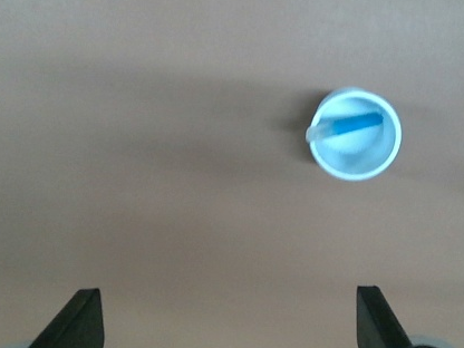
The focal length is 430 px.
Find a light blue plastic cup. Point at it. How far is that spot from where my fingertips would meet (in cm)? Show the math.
Where the fingertips would meet: at (229, 293), depth ≈ 16.4 cm
Light blue plastic cup: at (356, 156), depth ≈ 50.4 cm
Ahead = object depth − fingertip depth = 50.4 − 16.4 = 34.0 cm
Right of the fingertips ≈ 12.5 cm
Down from the fingertips ≈ -3.6 cm
Distance = √(ahead² + right² + down²) = √(34.0² + 12.5² + (-3.6)²) = 36.4 cm
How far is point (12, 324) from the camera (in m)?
0.65
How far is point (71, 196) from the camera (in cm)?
59.0
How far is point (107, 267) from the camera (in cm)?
60.6
